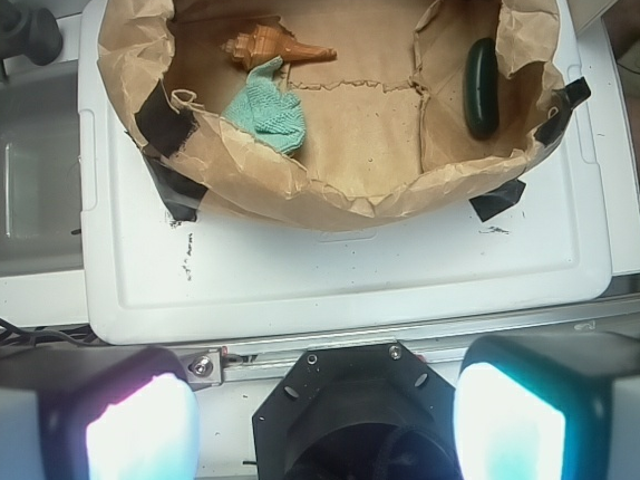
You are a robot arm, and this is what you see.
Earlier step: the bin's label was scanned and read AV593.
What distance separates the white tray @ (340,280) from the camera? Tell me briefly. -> The depth of the white tray @ (340,280) is 0.282 m.
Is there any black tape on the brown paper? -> Yes, there is.
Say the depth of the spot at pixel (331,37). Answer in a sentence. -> Along the camera's viewing axis, the spot at pixel (331,37) is 0.294 m out.
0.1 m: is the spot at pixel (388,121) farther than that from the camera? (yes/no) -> yes
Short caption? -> Objects in a paper-lined bin
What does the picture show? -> A robot's-eye view of a brown paper-lined bin holding a teal cloth, an orange-brown shell-like object and a dark green rounded object, above a white plastic surface.
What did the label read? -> AV593
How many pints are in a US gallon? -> There are 8 pints in a US gallon.
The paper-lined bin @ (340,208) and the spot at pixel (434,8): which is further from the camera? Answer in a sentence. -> Between the paper-lined bin @ (340,208) and the spot at pixel (434,8), the object deeper in the scene is the spot at pixel (434,8).
